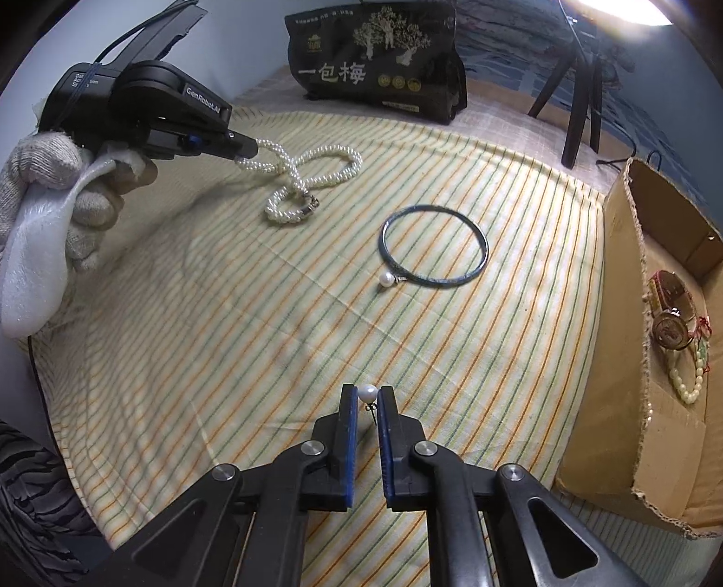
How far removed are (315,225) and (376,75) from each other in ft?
0.744

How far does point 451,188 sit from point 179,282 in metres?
0.223

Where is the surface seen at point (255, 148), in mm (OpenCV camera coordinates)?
(-91, -128, 214)

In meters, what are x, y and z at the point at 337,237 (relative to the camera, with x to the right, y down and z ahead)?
(-0.016, -0.038, 0.190)

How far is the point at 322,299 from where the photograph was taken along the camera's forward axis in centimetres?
16.6

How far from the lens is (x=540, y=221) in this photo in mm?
182

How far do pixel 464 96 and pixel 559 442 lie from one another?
1.190 ft

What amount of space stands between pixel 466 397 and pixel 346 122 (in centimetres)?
29.3

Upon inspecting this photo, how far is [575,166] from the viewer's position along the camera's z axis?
23.2 cm

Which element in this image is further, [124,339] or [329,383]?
[124,339]

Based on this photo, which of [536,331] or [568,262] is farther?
[568,262]

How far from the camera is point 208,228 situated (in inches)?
8.36

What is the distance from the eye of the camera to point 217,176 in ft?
0.828

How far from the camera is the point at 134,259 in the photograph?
21.2cm

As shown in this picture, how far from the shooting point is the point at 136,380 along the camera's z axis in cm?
15.2

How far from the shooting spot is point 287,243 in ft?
0.629

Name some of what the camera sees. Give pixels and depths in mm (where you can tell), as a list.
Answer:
- open cardboard box (639, 348)
- bead bracelet (690, 385)
- tripod (578, 88)
- black printed bag (379, 55)
- pearl stud earring (368, 393): 127 mm
- necklace (314, 176)

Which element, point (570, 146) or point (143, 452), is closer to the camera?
point (143, 452)
